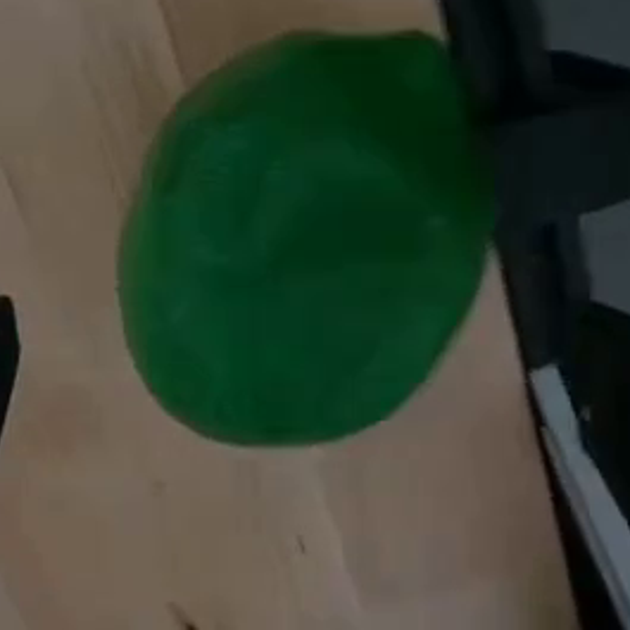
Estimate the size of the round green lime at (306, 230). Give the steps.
Physical size ~ 7.3 cm
Opposite edges: (306, 34), (306, 443)
Size in pixels = 443 - 34 = 409 px
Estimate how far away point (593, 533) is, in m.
0.189
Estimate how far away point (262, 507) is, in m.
0.206
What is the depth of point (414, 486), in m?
0.206
